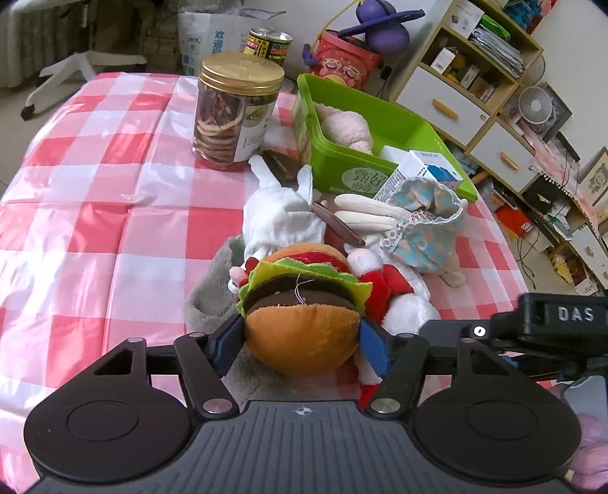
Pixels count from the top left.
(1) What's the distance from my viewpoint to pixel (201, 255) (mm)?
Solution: 221
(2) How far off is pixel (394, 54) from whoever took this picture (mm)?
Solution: 836
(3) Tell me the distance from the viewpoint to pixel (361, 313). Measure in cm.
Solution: 15.3
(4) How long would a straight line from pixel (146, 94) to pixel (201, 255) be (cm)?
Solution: 28.9
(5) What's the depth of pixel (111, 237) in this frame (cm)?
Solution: 19.9
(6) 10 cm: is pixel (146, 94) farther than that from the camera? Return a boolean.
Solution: true
